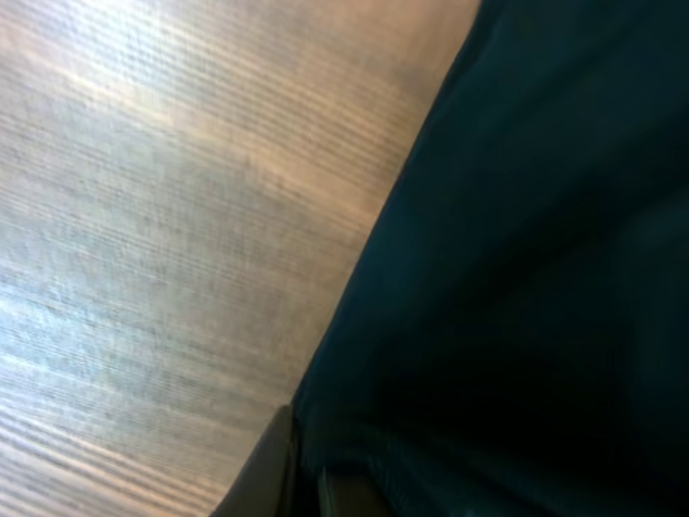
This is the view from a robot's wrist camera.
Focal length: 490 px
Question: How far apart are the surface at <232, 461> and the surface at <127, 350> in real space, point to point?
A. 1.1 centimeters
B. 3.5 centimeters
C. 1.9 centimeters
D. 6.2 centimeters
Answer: D

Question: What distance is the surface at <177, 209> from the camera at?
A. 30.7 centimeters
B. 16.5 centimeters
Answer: B

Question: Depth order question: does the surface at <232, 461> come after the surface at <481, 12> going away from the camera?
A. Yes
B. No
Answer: A

